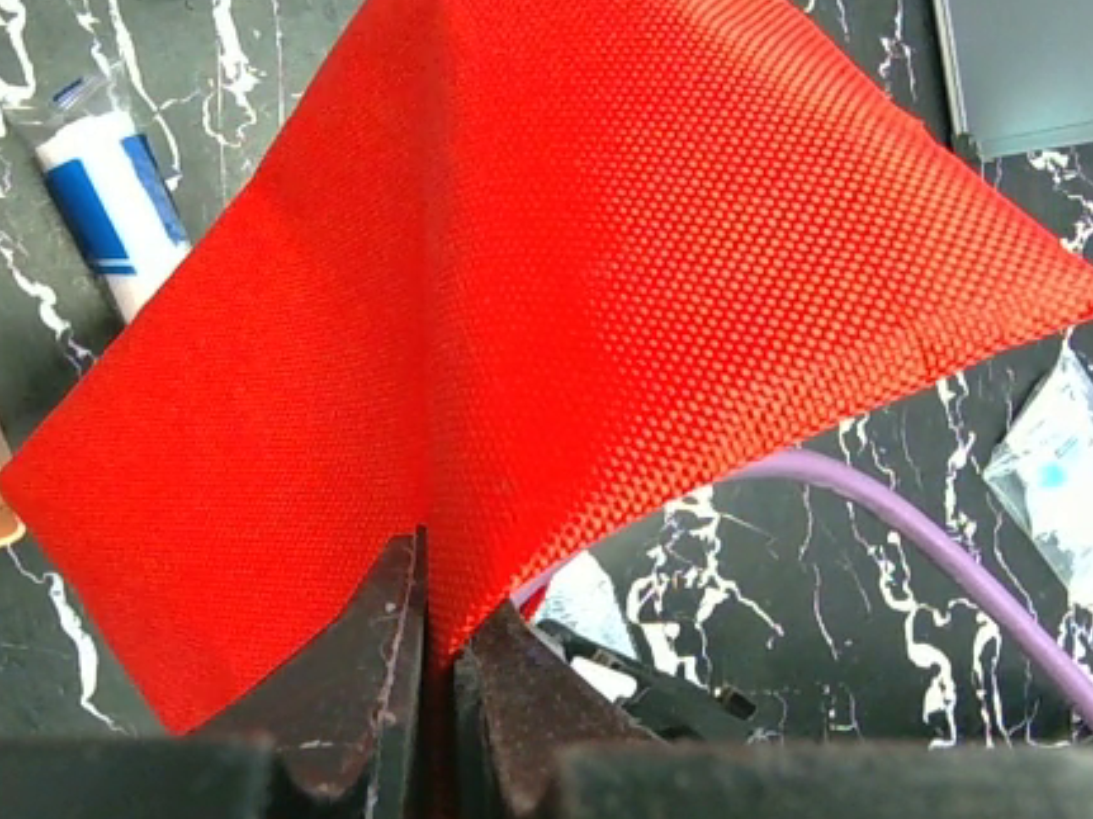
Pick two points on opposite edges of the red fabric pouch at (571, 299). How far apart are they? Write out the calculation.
Real size ≈ 15.6 cm
Edges: (162, 717), (826, 39)
Size in pixels = sqrt((826 - 162)^2 + (717 - 39)^2) = 949 px
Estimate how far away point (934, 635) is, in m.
0.52
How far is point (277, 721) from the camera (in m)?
0.08
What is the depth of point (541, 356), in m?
0.12
